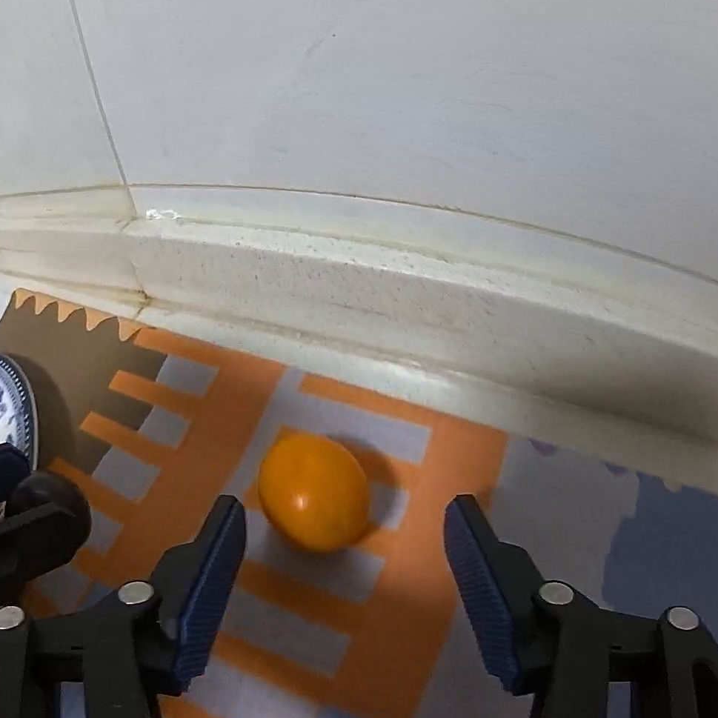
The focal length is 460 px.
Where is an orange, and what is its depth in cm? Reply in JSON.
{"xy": [315, 495], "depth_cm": 12.1}
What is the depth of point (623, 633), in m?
0.06
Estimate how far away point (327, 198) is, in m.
0.16
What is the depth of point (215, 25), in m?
0.12
